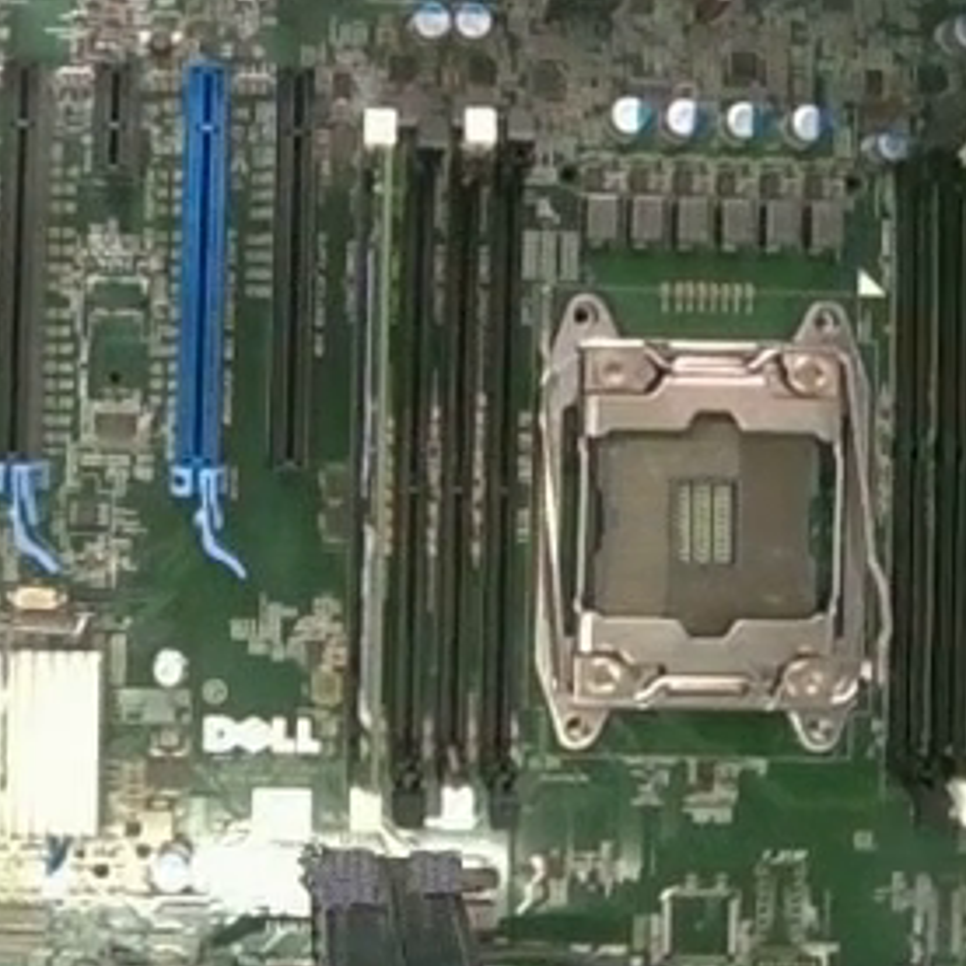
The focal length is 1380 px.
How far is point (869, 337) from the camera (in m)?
0.320
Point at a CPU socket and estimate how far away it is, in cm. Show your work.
Location: (715, 579)
Edges: (712, 341), (712, 708)
Size in the image = 708 - 341 = 367 px
Real size ~ 8.3 cm
Depth = focal length * real size / size in the image = 1380 * 8.3 / 367 = 31.2 cm
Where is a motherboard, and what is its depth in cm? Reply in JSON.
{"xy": [418, 365], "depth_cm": 31.5}
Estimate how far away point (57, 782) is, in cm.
30.5
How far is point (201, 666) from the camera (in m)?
0.314
